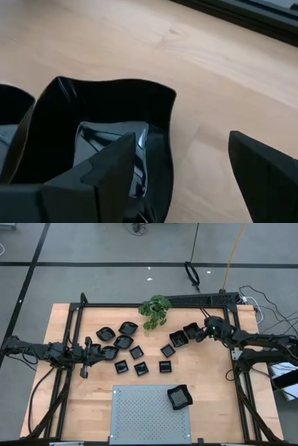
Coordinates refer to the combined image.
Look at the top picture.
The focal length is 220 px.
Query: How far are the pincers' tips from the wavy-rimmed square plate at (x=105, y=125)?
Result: Close to 3.2 inches.
